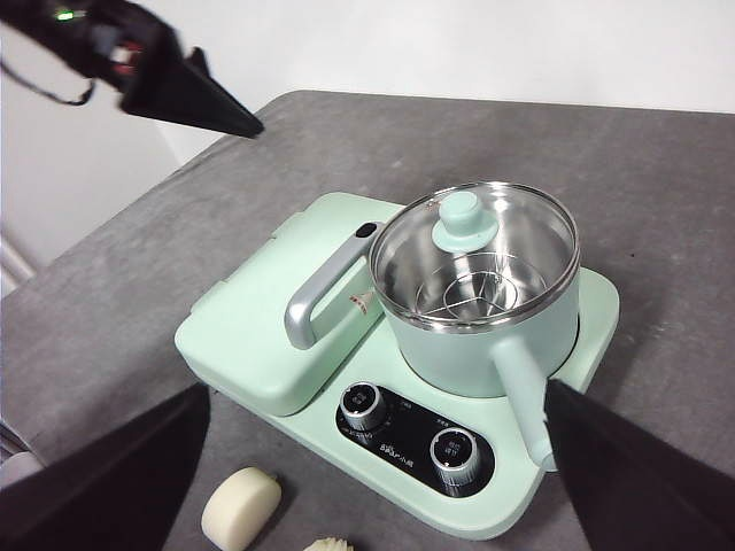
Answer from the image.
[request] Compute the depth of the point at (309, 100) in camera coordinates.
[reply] 105.3 centimeters, roughly.
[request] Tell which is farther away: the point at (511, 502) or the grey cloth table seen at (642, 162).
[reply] My answer is the grey cloth table seen at (642, 162).
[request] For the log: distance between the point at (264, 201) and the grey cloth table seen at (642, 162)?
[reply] Close to 52.9 centimeters.
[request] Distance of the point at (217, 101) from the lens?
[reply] Approximately 38.1 centimeters.
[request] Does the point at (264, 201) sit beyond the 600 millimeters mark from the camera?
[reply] yes
